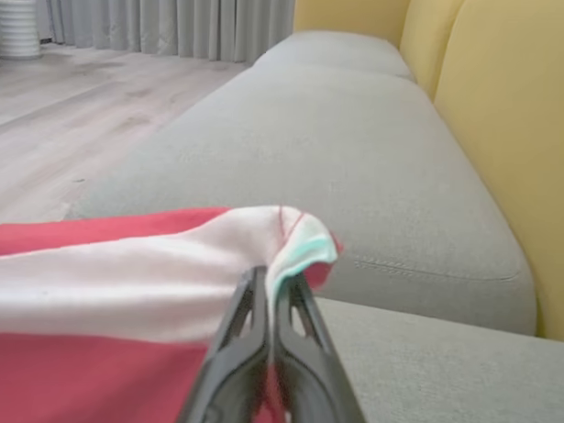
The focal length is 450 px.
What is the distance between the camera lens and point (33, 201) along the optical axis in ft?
4.120

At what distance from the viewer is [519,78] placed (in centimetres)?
73.3

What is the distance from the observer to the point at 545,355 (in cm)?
31.2

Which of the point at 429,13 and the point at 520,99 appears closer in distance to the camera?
the point at 520,99

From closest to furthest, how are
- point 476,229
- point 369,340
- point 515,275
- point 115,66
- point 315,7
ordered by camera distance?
point 369,340 → point 515,275 → point 476,229 → point 315,7 → point 115,66

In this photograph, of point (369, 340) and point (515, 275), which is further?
point (515, 275)

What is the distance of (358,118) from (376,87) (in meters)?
0.353

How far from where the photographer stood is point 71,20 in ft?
11.981

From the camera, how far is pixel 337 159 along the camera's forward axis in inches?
25.53

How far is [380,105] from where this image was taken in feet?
3.278

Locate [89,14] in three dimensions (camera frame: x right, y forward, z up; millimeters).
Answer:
(-1524, 3620, 1557)

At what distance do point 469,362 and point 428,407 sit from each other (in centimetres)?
6.1

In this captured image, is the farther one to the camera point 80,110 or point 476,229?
point 80,110

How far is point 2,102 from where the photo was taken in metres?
2.121

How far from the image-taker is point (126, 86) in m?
2.596

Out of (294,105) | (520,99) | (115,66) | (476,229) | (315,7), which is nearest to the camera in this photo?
(476,229)

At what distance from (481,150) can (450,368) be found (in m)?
0.640

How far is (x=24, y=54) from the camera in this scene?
9.973 feet

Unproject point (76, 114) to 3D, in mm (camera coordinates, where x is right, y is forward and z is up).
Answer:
(-919, 2024, 434)

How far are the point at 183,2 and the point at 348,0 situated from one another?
5.022 ft

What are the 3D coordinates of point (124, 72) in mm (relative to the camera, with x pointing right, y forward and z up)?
(-1009, 2922, 883)

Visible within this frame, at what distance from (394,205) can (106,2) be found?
374.0 cm

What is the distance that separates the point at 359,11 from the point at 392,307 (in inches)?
94.54
